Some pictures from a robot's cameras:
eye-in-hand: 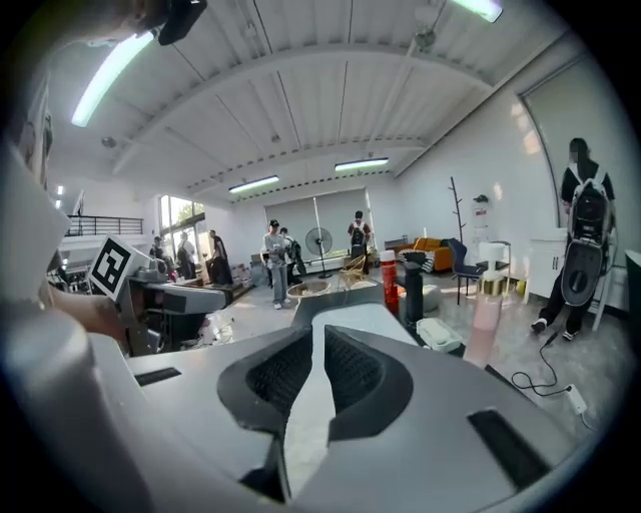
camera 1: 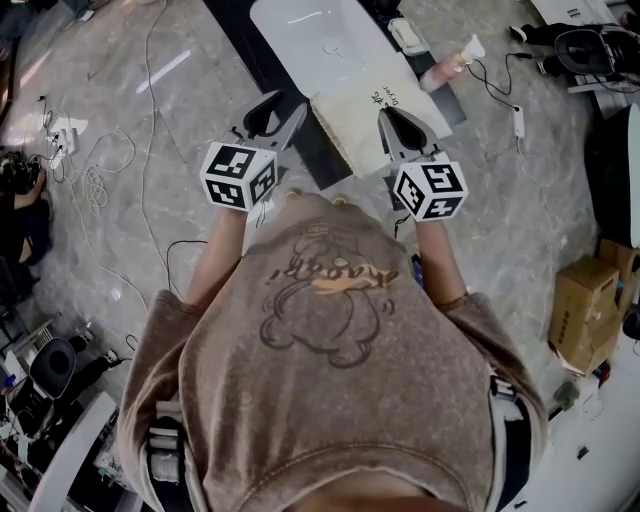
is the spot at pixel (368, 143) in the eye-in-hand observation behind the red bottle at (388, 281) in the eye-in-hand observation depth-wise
Yep

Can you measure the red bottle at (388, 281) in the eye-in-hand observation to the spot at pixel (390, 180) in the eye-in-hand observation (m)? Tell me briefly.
Straight line: 5.08 metres.

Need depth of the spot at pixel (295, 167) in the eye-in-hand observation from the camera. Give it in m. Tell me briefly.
Around 3.48 metres.

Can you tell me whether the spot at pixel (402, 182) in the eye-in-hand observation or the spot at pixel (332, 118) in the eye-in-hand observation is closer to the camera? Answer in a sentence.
The closer one is the spot at pixel (332, 118) in the eye-in-hand observation.

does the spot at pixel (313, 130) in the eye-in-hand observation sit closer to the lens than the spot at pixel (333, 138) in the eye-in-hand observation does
Yep

